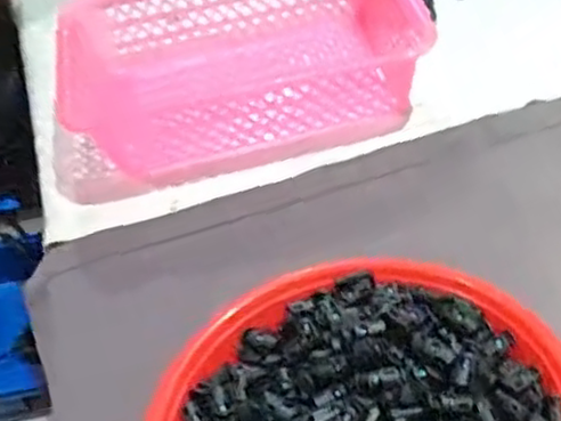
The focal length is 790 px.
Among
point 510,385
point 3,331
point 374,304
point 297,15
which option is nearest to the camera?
point 510,385

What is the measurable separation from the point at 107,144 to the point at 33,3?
1.745ft

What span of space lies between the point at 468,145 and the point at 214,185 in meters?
0.210

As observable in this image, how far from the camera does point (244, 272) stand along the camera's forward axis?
624 millimetres

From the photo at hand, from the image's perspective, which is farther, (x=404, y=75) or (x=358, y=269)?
(x=404, y=75)

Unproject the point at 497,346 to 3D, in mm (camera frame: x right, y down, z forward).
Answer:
(137, 85, 483)

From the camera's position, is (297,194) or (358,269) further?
(297,194)

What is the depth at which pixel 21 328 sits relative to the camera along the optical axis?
97.1cm

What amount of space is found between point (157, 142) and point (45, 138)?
157 mm

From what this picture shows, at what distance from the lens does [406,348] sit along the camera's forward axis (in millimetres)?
470

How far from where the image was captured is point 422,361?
46.2cm

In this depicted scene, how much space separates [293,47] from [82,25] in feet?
0.690

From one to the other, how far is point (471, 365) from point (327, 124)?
0.975ft

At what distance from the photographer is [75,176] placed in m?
0.709

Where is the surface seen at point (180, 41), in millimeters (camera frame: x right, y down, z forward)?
(-98, -168, 812)

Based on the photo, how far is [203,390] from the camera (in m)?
0.490

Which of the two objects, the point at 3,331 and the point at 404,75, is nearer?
the point at 404,75

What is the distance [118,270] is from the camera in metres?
0.625

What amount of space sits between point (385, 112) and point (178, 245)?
21.9 cm

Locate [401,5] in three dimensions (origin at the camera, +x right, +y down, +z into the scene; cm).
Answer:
(12.4, -20.8, 80.9)

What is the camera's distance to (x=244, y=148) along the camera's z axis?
27.16 inches

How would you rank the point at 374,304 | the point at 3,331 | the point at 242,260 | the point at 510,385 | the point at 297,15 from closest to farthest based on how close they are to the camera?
1. the point at 510,385
2. the point at 374,304
3. the point at 242,260
4. the point at 297,15
5. the point at 3,331

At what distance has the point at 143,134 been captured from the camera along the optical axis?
0.655m
